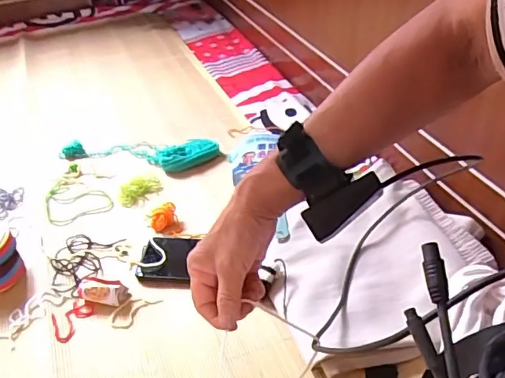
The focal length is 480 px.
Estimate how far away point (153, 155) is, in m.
0.844
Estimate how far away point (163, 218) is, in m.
0.705
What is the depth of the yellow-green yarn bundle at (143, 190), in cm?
78.0
